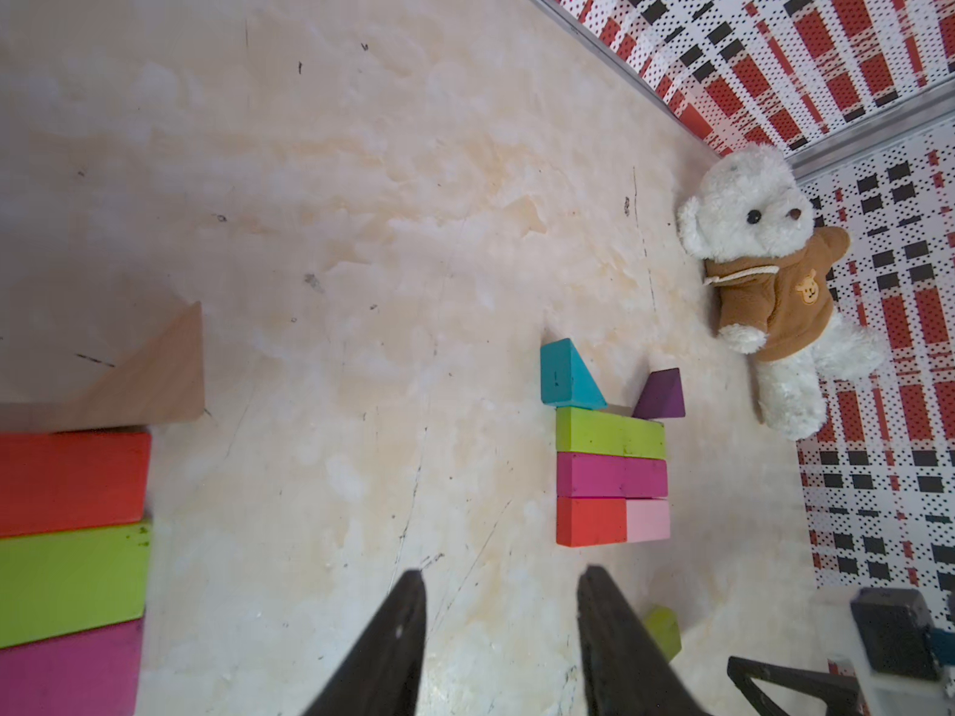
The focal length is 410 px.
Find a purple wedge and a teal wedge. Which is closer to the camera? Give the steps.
Purple wedge: pixel (662, 397), depth ≈ 35.2 cm
Teal wedge: pixel (567, 375), depth ≈ 27.7 cm
Compare the depths: 27.7 < 35.2
Closer: teal wedge
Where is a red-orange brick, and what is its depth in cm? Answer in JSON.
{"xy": [589, 521], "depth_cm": 28.4}
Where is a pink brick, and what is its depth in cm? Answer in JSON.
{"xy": [649, 519], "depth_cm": 32.7}
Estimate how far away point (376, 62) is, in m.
0.252
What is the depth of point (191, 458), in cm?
16.7
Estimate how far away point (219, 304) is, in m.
0.182
